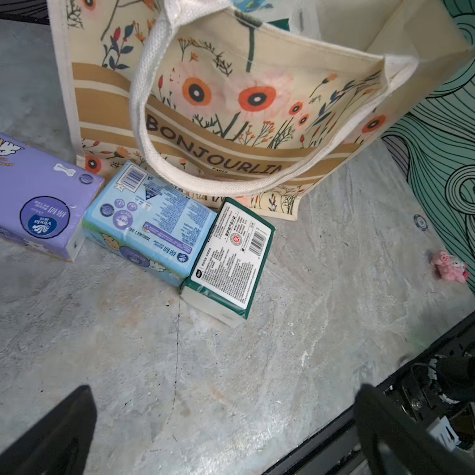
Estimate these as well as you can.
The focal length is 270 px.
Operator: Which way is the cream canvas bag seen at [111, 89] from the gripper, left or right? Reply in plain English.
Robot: My answer: left.
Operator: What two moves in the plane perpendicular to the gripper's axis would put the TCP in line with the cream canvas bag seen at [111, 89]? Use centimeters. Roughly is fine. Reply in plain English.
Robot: Move 11cm left and 9cm up.
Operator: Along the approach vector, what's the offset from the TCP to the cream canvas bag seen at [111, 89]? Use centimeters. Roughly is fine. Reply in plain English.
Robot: Around 23cm forward.
